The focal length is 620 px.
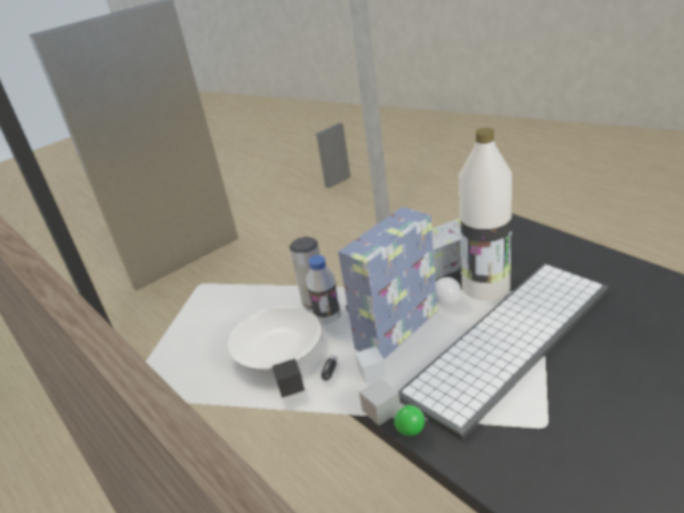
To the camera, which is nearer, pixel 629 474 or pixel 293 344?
pixel 629 474

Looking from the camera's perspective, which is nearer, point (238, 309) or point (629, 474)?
point (629, 474)

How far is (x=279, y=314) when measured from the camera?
1152 millimetres

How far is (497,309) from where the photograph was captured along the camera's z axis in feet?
3.552

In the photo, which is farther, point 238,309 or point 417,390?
point 238,309

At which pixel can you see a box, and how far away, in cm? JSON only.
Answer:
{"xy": [389, 281], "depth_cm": 98.3}

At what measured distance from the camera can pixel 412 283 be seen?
40.76 inches

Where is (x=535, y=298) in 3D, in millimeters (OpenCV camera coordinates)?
(343, 75, 1093)

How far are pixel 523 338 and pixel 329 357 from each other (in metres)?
0.323

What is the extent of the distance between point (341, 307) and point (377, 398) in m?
0.294

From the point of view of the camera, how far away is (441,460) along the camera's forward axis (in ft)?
2.802

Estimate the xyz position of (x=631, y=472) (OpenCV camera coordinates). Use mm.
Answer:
(379, 283, 794)

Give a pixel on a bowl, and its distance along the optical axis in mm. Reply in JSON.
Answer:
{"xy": [274, 337], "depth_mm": 1125}

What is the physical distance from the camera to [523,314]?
3.488 feet

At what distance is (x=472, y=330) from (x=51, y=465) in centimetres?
176.8

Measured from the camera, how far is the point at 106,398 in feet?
1.167

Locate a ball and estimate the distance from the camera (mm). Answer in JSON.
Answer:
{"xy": [448, 291], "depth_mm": 1106}

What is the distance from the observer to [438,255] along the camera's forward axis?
3.892ft

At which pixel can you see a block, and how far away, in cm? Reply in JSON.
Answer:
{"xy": [289, 378], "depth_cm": 98.2}

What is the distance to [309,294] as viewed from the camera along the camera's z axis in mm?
1127

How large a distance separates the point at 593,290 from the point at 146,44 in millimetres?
2230
